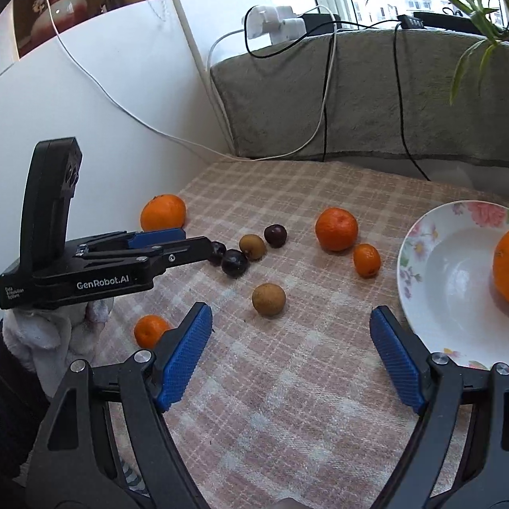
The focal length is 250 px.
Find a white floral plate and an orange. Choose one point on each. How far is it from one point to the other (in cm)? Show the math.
White floral plate: at (454, 306), depth ≈ 15.7 cm
Orange: at (337, 226), depth ≈ 21.9 cm
Gap across the image ≈ 10.9 cm
Depth gap = 21.9 - 15.7 = 6.2 cm
Straight-line distance = √(gap across the image² + depth gap²) = √(10.9² + 6.2²) = 12.5 cm
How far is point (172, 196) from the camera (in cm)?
32.8
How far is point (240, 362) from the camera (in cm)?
17.6
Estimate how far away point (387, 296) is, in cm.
18.8
